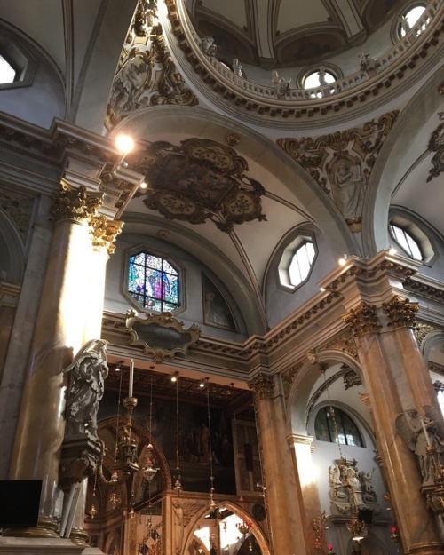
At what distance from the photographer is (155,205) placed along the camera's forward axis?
14.8 meters

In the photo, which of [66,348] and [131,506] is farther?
[131,506]

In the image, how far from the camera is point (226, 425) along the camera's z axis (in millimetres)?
17000

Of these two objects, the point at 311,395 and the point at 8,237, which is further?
the point at 311,395

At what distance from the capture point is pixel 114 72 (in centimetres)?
955

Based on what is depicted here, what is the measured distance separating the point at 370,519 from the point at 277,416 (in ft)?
16.8

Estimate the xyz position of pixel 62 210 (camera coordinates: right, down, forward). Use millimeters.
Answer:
(-2444, -1021, 7930)

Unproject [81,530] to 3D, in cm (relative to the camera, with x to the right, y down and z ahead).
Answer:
(-159, 286, 585)

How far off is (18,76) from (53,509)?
764 cm

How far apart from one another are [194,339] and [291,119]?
6305 mm

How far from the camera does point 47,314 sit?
6.89 m

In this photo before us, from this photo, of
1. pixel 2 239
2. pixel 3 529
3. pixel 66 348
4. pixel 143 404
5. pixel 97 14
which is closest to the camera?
pixel 3 529

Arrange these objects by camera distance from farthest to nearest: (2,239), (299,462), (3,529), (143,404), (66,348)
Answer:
(143,404), (299,462), (2,239), (66,348), (3,529)

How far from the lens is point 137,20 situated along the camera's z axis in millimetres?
10070

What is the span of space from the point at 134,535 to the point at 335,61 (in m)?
15.8

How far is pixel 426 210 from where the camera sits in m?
14.7

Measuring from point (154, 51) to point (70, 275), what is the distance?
6020 mm

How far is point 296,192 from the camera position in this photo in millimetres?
13367

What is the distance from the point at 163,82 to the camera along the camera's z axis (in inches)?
451

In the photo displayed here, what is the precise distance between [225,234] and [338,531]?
921cm

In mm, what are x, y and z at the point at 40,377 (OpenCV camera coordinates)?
(-2208, 1220, 6289)

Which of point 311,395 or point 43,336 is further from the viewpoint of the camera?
point 311,395

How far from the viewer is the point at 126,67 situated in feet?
34.5
